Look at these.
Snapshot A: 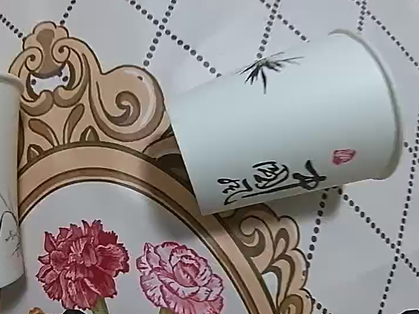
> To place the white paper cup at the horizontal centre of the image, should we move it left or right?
left
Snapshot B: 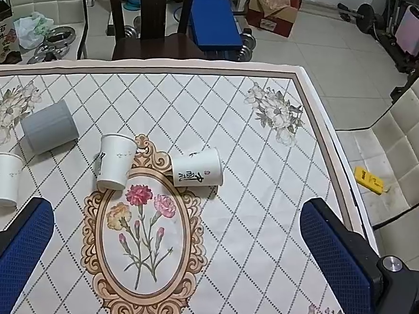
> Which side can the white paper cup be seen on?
left
